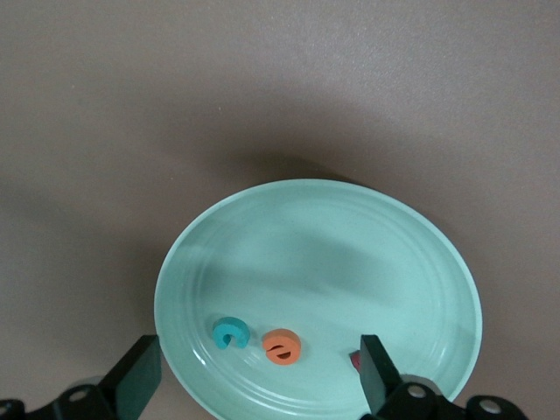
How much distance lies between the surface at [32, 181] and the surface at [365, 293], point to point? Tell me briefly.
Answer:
Estimated: 23.2 cm.
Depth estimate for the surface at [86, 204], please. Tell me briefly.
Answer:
22.5 cm or so.
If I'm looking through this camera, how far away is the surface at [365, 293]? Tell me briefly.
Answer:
The camera is 21.9 cm from the surface at [365, 293].
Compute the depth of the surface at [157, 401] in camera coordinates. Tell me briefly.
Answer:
Close to 27.8 cm.
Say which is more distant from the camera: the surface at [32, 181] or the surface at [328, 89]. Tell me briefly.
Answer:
That would be the surface at [32, 181].
